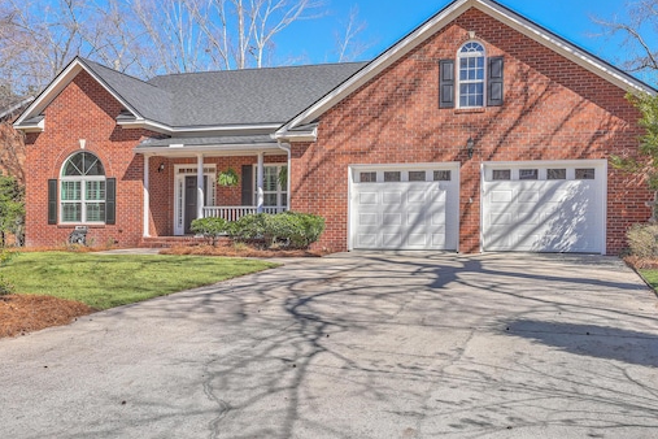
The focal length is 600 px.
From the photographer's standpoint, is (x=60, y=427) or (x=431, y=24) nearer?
(x=60, y=427)

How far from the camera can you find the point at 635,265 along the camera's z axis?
12566 mm

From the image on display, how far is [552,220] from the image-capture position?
53.1 ft

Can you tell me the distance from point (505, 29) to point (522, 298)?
1027cm

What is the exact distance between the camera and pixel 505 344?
5.89 meters

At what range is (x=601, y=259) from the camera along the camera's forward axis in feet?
47.8

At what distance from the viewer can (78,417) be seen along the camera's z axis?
3.97m

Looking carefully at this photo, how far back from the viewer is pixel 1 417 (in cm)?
399

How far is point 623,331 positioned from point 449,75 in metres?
11.6

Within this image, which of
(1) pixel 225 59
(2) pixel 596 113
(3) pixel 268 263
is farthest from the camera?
(1) pixel 225 59

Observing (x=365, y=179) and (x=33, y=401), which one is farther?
(x=365, y=179)

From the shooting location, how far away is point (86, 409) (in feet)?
13.5

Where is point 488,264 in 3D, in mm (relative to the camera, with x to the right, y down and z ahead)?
(3540, 995, 13393)

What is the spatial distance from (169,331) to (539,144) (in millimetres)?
12475

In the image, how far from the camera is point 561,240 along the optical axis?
16181mm

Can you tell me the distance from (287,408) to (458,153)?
1350 cm

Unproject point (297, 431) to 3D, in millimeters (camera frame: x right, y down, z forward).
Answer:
(-191, 1306, 3681)

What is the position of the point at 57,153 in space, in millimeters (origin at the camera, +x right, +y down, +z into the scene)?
(-9432, -2274, 21083)

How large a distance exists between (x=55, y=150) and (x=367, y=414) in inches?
790

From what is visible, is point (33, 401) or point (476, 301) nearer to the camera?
point (33, 401)

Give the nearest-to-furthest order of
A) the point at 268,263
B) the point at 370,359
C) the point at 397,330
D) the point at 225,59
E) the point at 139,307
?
the point at 370,359, the point at 397,330, the point at 139,307, the point at 268,263, the point at 225,59

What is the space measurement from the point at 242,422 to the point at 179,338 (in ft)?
8.57

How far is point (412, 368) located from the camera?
16.7 ft
